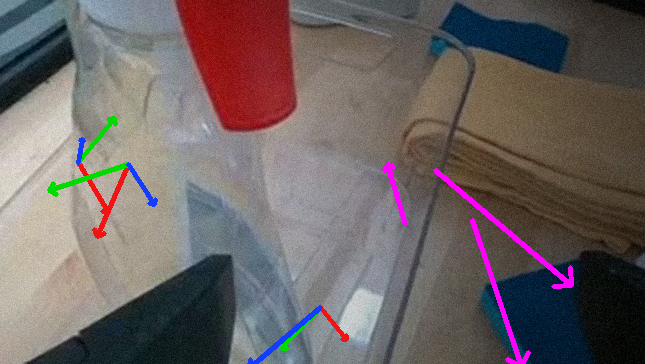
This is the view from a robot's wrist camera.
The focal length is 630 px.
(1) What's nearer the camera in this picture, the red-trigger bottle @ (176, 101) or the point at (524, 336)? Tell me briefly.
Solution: It looks like the red-trigger bottle @ (176, 101) is nearer.
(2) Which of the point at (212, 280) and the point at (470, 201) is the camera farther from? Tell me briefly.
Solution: The point at (470, 201) is deeper.
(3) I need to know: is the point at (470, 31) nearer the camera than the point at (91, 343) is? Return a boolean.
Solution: False
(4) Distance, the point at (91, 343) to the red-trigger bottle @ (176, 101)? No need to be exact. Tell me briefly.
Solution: That's roughly 7 cm.
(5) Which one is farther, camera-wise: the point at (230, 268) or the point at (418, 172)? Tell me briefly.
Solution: The more distant is the point at (418, 172).
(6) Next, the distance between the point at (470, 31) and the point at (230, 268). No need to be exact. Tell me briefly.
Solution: roughly 45 cm
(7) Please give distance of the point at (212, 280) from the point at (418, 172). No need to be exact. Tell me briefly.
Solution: 32 cm or so.
